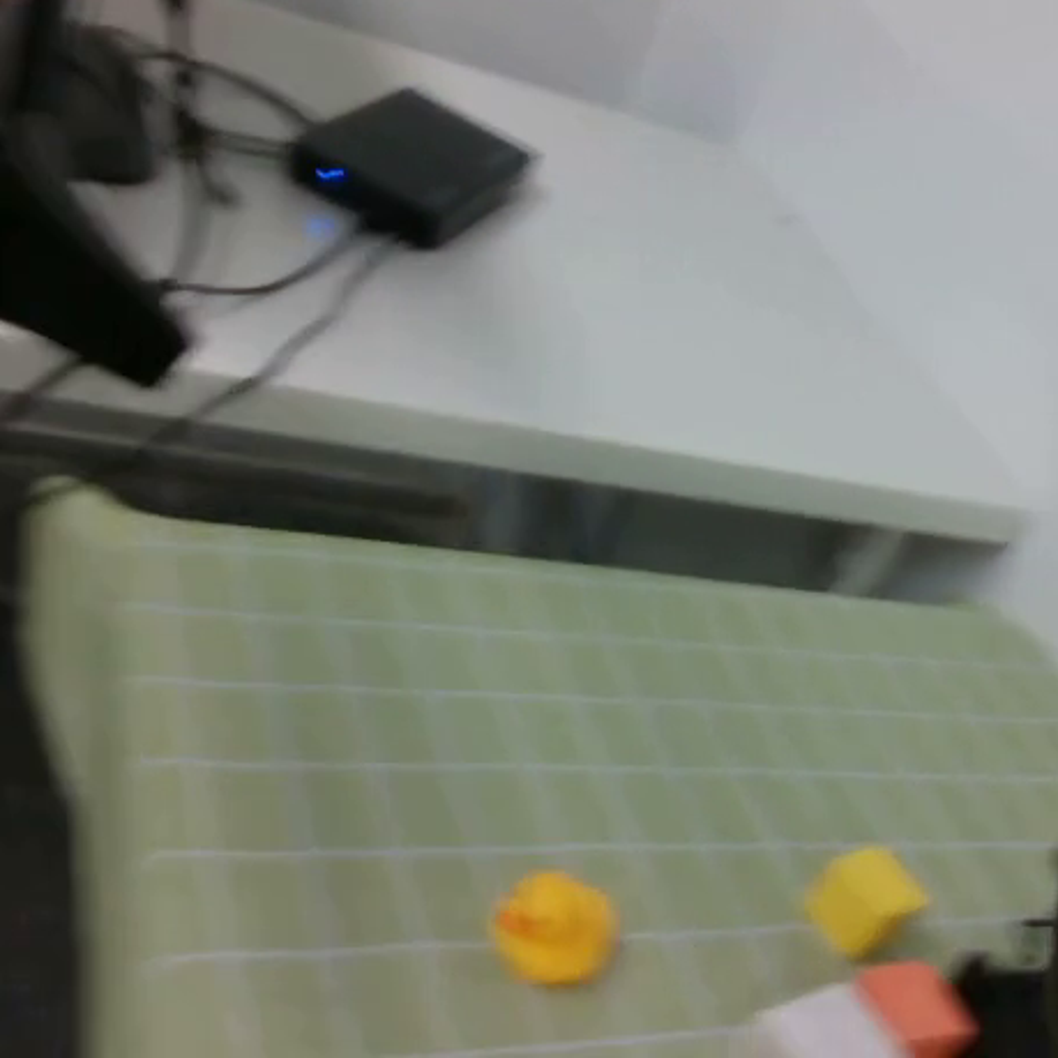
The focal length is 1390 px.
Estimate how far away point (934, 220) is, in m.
1.16
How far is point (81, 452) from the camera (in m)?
0.80
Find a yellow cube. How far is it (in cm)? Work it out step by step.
Location: (870, 902)
Endpoints: (822, 932), (902, 863)
Apparent size = √((902 − 822)² + (932 − 863)²) = 106 px
Physical size ≈ 4.9 cm
Depth = focal length × physical size ÷ apparent size = 1390 × 4.9 ÷ 106 = 64.3 cm
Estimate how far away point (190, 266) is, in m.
0.84
